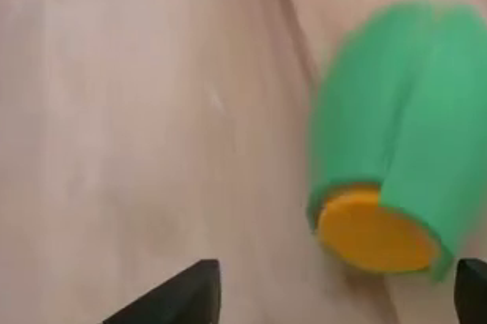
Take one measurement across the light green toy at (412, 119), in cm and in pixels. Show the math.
Real span ≈ 6.8 cm
Edge pixels: (403, 270), (419, 2)
Span in pixels = √((419 − 403)² + (270 − 2)²) = 268 px
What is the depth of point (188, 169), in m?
0.16
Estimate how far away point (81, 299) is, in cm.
14.3
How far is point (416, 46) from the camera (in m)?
0.12
